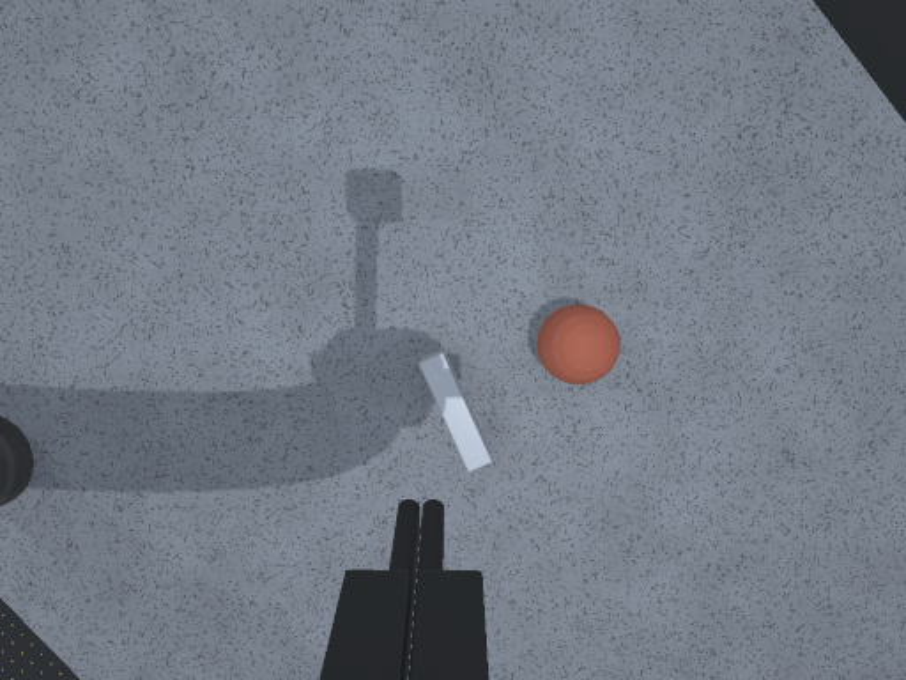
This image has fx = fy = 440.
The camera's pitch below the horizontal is 86°.
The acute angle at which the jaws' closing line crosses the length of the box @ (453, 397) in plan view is 65°.
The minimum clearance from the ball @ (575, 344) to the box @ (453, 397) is 0.071 m.
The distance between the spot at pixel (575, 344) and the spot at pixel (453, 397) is 0.105 m.
